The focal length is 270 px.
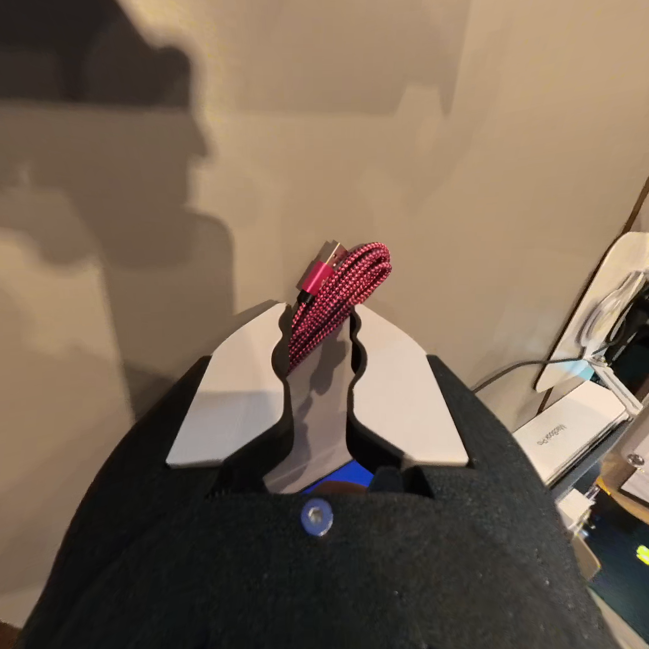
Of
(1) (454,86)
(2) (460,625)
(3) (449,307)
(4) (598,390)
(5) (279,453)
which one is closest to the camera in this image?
(2) (460,625)

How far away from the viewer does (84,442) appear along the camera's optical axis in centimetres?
12.8

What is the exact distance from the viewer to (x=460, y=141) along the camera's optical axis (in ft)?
0.500

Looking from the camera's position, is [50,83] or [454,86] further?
[454,86]

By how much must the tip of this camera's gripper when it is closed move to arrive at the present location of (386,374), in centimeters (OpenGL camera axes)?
(2.2, -2.4, 5.8)

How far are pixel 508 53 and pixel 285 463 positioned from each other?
0.283 m

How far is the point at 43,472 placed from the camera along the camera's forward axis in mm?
125

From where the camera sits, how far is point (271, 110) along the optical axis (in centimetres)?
10.6

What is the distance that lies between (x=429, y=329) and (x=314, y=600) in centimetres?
19.7

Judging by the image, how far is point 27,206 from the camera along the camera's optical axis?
0.087m

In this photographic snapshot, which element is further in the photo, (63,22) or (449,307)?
(449,307)

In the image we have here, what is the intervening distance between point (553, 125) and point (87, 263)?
27.5cm

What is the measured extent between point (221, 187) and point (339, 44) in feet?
0.237

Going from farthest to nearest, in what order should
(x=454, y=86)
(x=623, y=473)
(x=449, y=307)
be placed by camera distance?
1. (x=623, y=473)
2. (x=449, y=307)
3. (x=454, y=86)

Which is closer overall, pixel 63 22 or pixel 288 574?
pixel 288 574

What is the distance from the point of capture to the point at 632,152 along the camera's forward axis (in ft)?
0.789

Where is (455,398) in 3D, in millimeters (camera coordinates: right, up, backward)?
(38, -21, -78)

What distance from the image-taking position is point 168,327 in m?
0.123

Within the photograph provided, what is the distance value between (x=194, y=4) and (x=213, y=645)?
15.3cm

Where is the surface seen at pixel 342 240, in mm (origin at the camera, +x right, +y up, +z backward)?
(9, 45, -145)

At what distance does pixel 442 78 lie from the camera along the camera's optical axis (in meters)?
0.132

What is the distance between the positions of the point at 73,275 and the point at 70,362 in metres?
0.037

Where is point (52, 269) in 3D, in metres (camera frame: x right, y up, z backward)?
(-0.096, 0.020, -0.096)

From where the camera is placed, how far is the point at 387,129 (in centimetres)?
13.0

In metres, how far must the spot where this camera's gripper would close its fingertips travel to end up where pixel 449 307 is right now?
0.123

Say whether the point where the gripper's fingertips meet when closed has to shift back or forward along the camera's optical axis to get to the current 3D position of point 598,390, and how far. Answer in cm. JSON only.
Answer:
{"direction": "forward", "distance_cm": 34.9}

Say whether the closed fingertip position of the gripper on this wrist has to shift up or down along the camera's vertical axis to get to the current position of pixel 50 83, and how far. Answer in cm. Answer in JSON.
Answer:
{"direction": "up", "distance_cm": 6.1}
